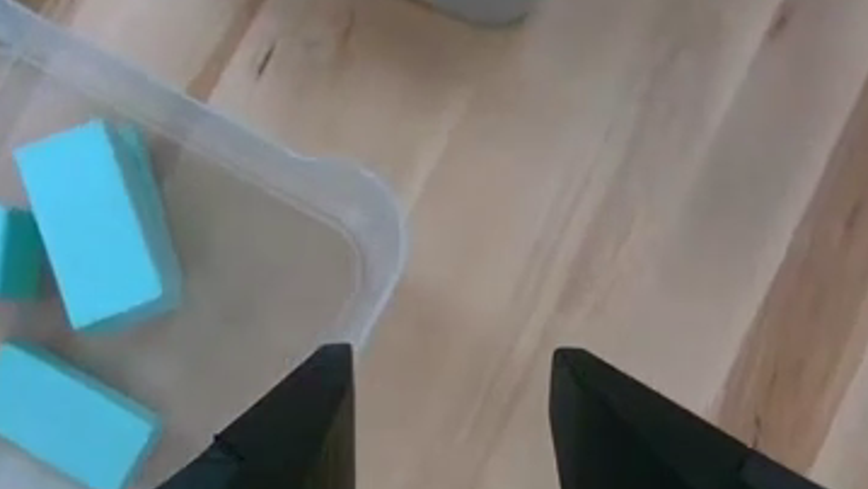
Input: I want to know how far the blue bin seen at column 380, row 245 is from the camera. Answer in a sentence.
Output: The blue bin seen at column 380, row 245 sits 28.8 cm from the camera.
Input: The blue bin seen at column 380, row 245: left or right of the hand? Answer in a sentence.
Output: Compared with the jaws, the blue bin seen at column 380, row 245 is off to the left.
